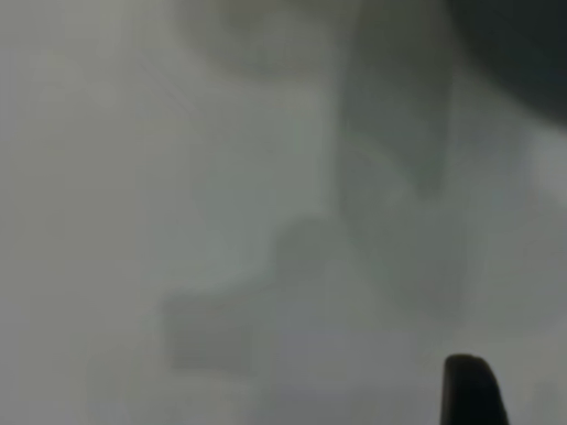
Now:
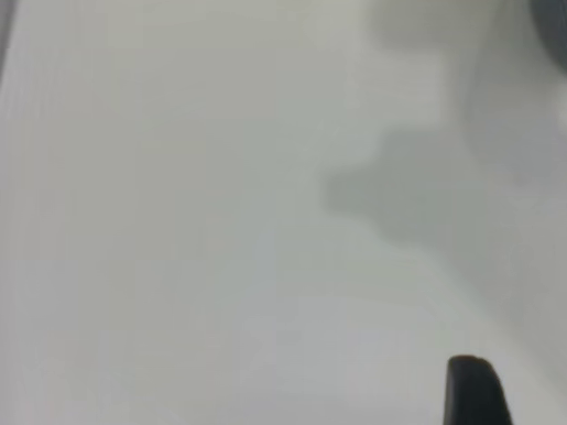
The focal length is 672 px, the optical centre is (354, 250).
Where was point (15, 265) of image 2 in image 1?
out of view
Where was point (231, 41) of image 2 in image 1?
out of view
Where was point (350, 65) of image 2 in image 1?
out of view
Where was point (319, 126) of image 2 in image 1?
out of view
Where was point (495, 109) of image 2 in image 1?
out of view
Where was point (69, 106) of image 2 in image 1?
out of view
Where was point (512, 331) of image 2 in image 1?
out of view
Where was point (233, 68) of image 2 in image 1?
out of view
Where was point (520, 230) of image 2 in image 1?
out of view
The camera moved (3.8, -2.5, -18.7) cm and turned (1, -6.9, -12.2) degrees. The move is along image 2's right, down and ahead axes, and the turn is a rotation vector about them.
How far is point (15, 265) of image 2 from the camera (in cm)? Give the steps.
Same point in image 1: out of view, so can't triangulate
Estimated depth ≈ 40.2 cm
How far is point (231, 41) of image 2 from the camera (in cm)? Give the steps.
Same point in image 1: out of view, so can't triangulate
Estimated depth ≈ 34.1 cm
